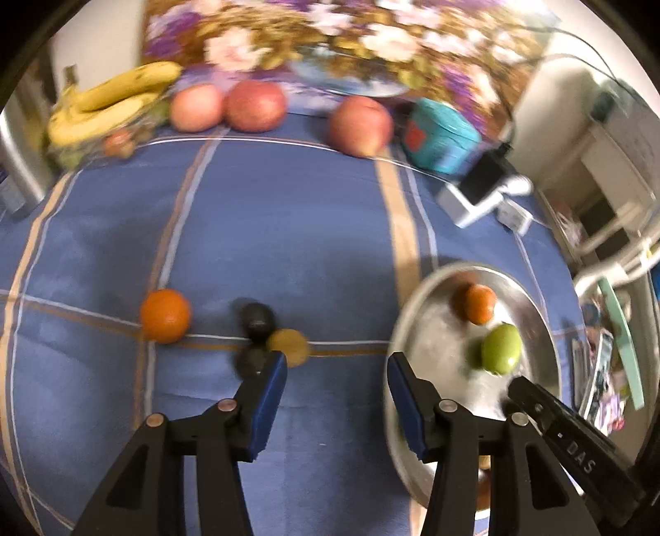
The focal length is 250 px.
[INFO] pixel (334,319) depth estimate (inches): 7.4
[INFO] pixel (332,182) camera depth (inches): 9.6
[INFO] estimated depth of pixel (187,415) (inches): 5.3
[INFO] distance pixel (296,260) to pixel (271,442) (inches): 5.4
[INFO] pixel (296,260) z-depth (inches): 7.8
